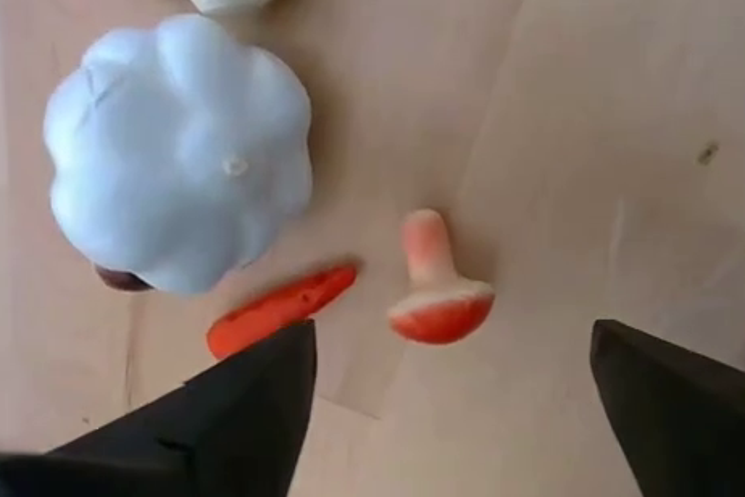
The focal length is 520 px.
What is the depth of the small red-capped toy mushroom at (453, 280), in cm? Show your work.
Real size ≈ 2.3 cm
Endpoints: (409, 273), (491, 286)
Size in the image = √((491 − 409)² + (286 − 273)²) = 83 px
Depth = focal length × real size ÷ size in the image = 520 × 2.3 ÷ 83 = 14.4 cm
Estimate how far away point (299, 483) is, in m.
0.192
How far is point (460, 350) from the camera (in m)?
0.160
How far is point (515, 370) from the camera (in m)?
0.159
